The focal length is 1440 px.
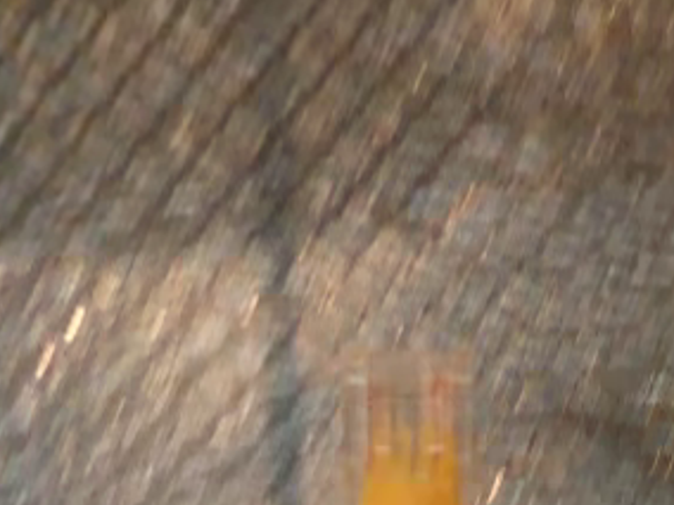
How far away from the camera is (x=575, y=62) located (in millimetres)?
270

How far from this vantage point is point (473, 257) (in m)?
0.278

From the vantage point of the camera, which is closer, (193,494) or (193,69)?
(193,69)

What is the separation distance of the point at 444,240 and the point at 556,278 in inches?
0.94

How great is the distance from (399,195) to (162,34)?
0.052 meters

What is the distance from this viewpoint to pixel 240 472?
0.283 m

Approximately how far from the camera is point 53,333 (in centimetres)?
27.2

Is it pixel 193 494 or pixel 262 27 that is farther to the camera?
pixel 193 494

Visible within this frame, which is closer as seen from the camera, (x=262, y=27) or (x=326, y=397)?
(x=262, y=27)

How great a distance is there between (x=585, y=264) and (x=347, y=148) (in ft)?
0.172

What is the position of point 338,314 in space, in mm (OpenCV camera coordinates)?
(0, 12, 278)

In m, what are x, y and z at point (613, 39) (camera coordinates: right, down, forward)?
(0.051, -0.039, 0.269)

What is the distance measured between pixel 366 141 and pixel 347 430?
0.058m

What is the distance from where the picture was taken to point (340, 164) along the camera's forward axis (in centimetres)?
27.0

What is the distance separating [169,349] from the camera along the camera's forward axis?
0.276 metres

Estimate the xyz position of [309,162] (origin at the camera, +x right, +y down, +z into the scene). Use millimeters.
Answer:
(-5, -17, 269)

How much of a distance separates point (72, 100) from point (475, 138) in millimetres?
73

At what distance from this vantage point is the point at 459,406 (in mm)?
286

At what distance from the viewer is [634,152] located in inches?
10.87

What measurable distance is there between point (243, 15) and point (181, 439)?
82 mm

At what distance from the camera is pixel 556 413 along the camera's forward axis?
0.288 meters
